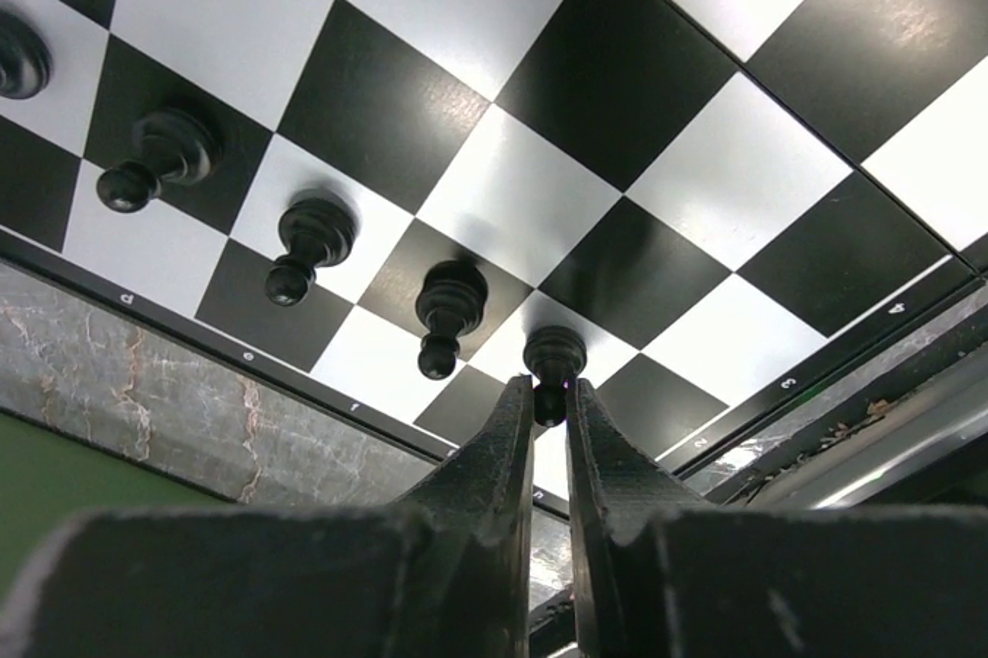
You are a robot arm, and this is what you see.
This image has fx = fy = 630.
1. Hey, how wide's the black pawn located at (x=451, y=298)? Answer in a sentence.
From the image, the width of the black pawn located at (x=451, y=298) is estimated at 13 mm.
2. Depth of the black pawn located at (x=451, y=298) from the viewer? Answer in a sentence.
The black pawn located at (x=451, y=298) appears at a camera distance of 141 mm.
